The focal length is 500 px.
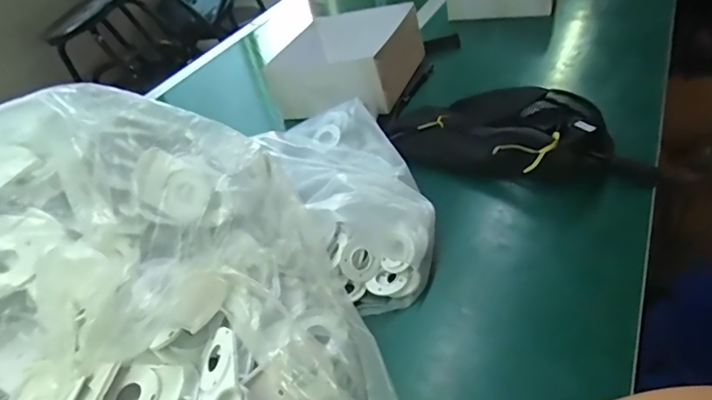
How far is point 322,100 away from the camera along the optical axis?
809 mm

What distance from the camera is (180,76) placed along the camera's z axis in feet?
5.830

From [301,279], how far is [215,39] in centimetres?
183.6

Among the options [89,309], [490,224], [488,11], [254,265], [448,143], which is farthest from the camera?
[488,11]

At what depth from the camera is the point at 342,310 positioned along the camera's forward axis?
471mm

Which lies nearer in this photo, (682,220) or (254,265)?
(254,265)

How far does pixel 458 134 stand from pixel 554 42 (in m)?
0.300

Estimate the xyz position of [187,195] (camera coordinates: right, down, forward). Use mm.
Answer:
(-171, -5, 508)

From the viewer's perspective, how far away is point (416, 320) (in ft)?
1.580

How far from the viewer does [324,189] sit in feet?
1.745

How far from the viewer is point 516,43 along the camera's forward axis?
88.6 centimetres

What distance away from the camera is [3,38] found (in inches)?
71.52

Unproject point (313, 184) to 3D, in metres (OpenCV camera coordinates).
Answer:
(-0.047, -0.017, 0.552)

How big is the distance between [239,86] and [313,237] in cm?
141.7

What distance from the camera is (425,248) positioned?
19.73 inches

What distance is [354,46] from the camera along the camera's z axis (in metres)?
1.011

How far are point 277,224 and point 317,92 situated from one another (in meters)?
0.338

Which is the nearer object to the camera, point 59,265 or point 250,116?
point 59,265

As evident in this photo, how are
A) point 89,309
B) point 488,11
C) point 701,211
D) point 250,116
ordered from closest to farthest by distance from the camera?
point 89,309 → point 488,11 → point 701,211 → point 250,116

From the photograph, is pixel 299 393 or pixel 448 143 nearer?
pixel 299 393

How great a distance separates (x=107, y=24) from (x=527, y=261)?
1.923 m

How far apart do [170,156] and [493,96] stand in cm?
44.0

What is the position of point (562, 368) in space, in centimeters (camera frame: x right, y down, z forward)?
(17.4, 14.3, 42.1)
